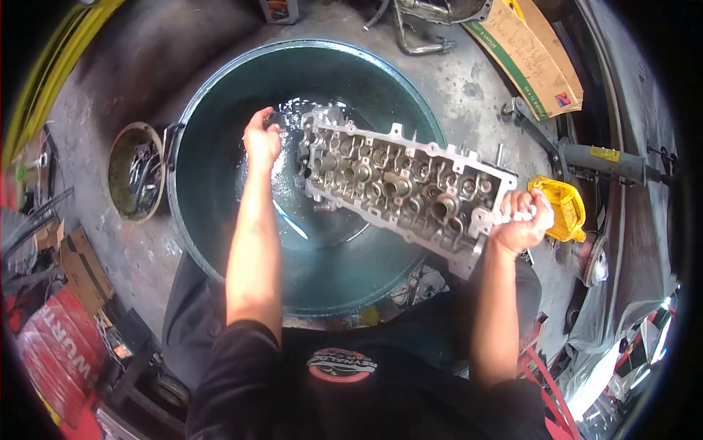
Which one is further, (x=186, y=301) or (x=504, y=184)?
(x=186, y=301)

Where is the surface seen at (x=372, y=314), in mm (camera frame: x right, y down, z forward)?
(101, 288, 706)

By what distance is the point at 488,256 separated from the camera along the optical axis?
0.292 meters

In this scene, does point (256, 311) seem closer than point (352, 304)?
Yes

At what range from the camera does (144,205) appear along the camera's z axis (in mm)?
528

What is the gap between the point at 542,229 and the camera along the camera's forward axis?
21.3cm

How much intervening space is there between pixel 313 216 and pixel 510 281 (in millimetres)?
527

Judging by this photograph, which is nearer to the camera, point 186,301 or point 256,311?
point 256,311

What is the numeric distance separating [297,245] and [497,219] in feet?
1.768

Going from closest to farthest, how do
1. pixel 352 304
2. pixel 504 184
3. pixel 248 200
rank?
pixel 504 184 < pixel 248 200 < pixel 352 304

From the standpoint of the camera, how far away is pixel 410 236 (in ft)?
1.245

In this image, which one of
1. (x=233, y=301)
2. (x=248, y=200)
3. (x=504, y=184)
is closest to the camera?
(x=504, y=184)

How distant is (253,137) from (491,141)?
793mm

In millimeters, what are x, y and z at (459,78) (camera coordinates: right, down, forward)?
(417, -524, 584)

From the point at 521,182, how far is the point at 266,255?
990 mm

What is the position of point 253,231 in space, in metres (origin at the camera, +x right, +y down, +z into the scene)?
(-0.135, 0.006, 0.330)

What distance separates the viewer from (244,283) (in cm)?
30.2

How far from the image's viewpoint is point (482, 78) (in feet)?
1.905

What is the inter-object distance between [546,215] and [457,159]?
15.7cm

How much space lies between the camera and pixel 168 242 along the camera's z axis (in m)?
0.665

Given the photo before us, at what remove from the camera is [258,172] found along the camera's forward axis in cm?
35.5

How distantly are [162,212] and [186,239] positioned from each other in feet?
1.390

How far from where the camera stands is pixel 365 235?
0.675 metres
